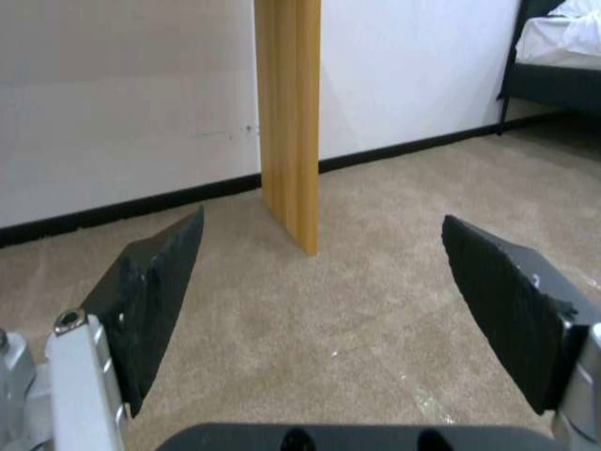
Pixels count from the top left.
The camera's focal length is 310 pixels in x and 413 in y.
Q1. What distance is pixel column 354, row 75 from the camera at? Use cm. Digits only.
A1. 135.4

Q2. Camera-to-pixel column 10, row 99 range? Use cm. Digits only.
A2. 88.6

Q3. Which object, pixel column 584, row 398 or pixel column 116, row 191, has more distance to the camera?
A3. pixel column 116, row 191

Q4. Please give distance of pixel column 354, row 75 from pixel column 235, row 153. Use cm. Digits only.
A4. 59.3

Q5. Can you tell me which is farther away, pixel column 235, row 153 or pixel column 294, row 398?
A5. pixel column 235, row 153

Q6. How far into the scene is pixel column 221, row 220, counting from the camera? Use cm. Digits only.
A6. 108.9

